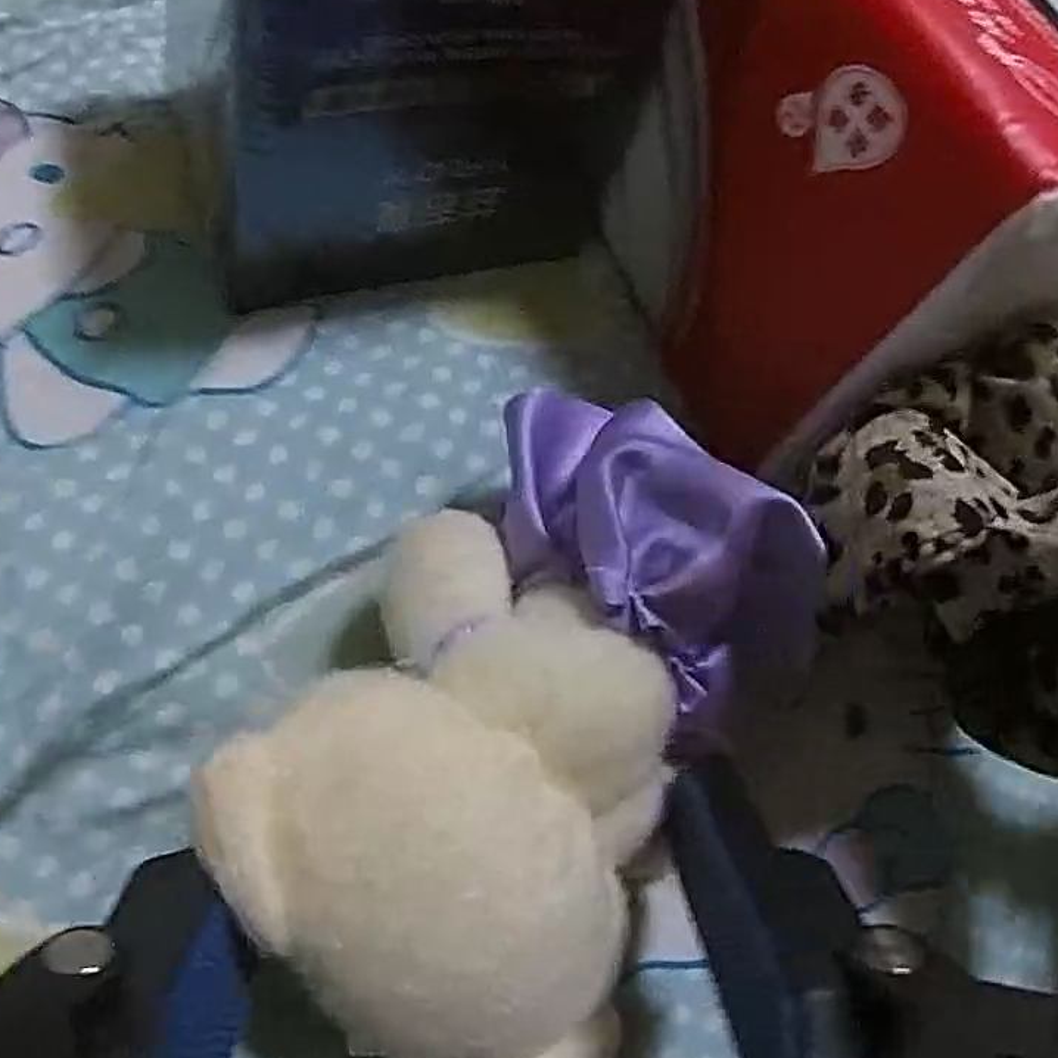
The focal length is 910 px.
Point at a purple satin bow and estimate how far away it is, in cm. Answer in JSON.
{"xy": [644, 532], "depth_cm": 11.1}
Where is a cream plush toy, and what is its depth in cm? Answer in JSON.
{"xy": [438, 824], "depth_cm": 8.8}
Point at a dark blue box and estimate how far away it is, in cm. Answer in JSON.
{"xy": [420, 61], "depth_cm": 12.4}
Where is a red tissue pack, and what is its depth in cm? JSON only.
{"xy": [880, 72], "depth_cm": 10.8}
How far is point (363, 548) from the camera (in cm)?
14.0
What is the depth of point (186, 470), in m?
0.14
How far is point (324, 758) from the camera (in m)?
0.09
